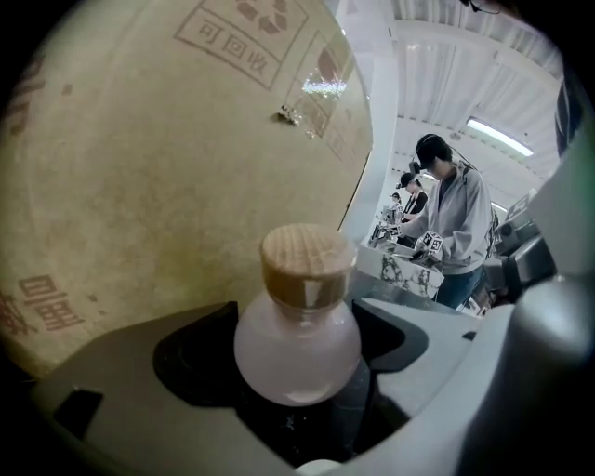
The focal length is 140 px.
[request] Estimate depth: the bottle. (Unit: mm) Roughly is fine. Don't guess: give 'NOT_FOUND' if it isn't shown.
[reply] About 63 mm
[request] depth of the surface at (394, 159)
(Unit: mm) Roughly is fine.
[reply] About 4298 mm
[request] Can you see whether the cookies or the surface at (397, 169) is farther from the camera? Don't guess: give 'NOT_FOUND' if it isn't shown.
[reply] NOT_FOUND
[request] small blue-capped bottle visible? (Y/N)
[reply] N
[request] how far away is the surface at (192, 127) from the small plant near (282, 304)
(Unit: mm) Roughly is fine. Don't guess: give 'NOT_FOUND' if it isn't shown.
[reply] NOT_FOUND
